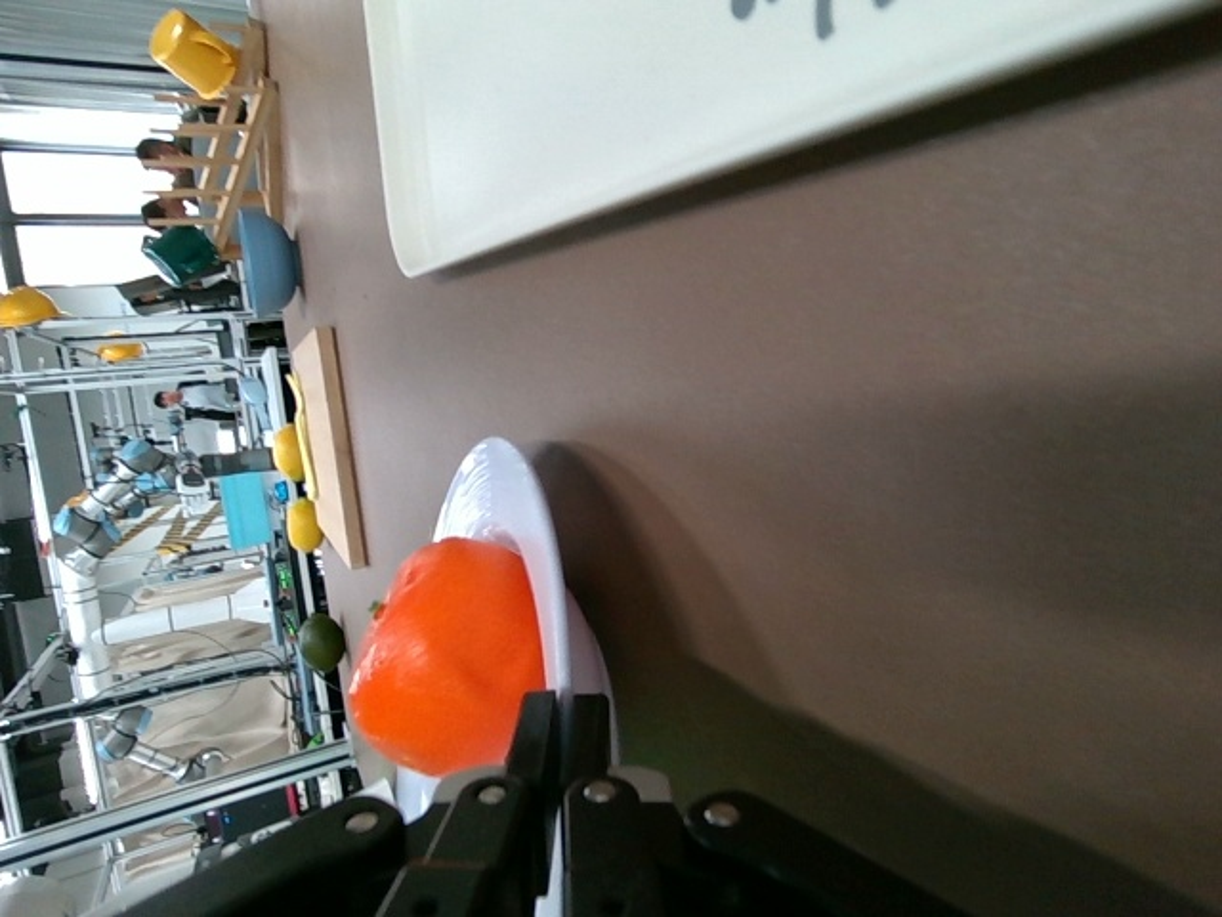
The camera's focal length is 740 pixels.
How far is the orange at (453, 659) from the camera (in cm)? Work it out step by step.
Physical size ≈ 6.6 cm
Edges: (397, 763), (511, 553)
Apparent size = √((511 - 397)² + (763 - 553)²) = 239 px
Distance = focal length × physical size / apparent size = 740 × 6.6 / 239 = 20.4 cm
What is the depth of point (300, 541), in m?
1.084
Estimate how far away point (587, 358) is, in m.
0.219
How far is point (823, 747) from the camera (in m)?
0.148
